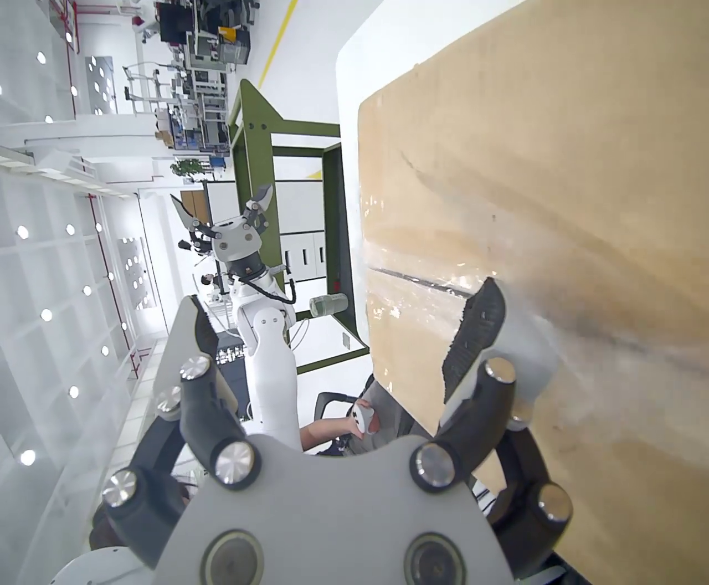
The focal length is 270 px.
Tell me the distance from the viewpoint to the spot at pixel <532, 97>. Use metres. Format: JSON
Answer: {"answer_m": 0.094}
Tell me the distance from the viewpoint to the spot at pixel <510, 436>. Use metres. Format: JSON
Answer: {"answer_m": 0.076}
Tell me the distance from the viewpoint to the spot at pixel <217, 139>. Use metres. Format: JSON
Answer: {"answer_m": 4.715}
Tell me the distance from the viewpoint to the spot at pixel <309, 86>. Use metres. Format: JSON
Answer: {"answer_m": 1.972}
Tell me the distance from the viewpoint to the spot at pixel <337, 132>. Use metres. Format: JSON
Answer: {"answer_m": 0.661}
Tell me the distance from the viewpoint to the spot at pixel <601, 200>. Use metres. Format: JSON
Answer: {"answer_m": 0.081}
